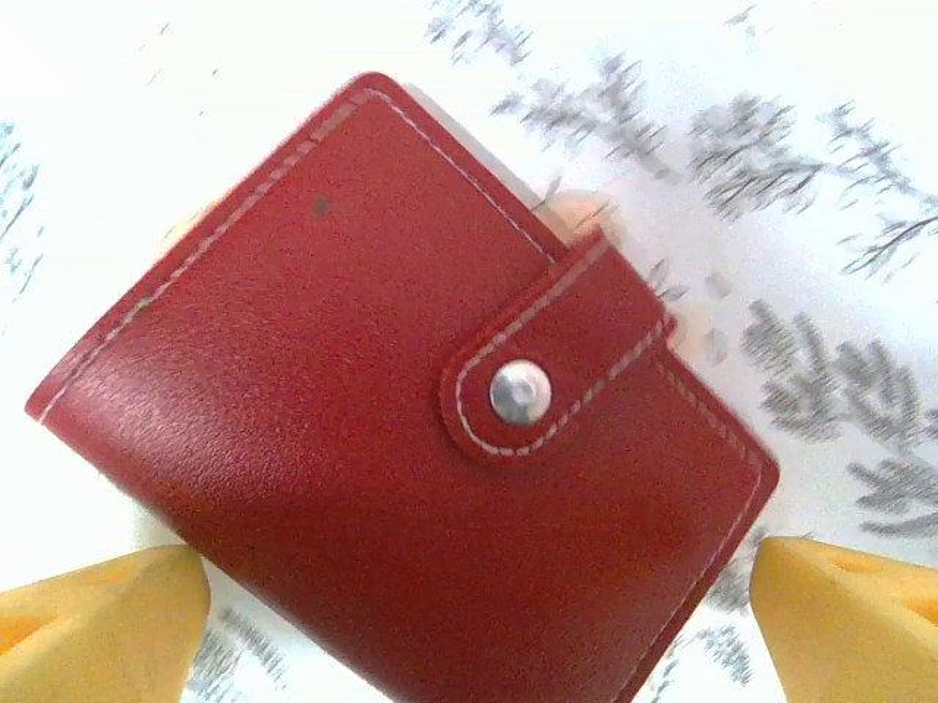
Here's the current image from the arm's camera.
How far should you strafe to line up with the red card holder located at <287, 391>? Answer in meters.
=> Left 0.028 m.
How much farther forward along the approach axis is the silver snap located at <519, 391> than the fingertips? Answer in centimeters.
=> 0.8 cm.
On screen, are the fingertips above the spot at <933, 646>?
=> Yes.
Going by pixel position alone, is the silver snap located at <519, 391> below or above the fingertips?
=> Above.
